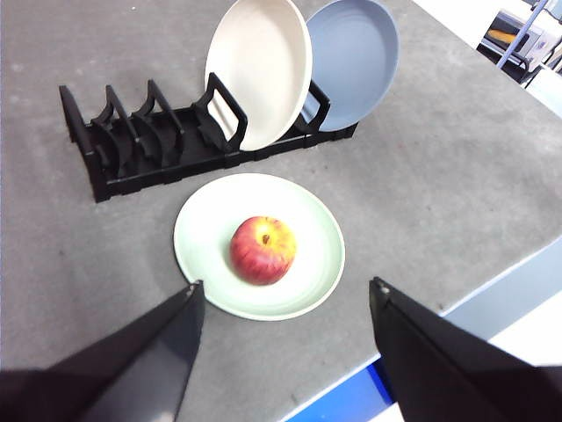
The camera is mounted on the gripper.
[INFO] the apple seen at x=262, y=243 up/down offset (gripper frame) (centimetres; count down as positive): 10.2
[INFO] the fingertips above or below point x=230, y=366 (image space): above
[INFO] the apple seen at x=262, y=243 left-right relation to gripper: left
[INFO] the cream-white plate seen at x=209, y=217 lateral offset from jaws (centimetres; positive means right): -9.5
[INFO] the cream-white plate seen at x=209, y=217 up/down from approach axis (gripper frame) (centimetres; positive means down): 10.5
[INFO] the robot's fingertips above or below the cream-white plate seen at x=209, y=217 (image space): below
